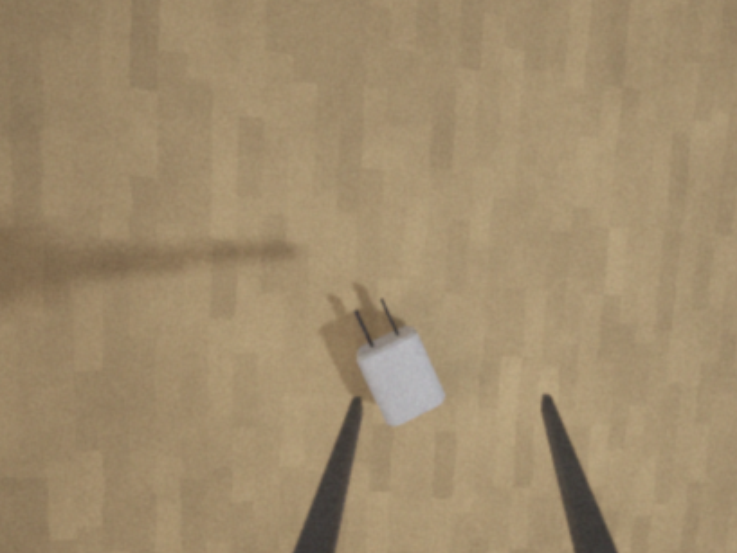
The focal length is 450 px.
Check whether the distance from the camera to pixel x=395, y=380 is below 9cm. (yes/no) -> no
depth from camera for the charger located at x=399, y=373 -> approx. 19.7cm
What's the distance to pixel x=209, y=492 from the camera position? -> approx. 22.6cm
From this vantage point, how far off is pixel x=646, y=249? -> approx. 21.8cm
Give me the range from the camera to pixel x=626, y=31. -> approx. 21.0cm
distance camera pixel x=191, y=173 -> approx. 21.6cm
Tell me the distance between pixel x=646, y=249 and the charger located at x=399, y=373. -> approx. 14.8cm
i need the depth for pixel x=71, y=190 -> approx. 21.6cm
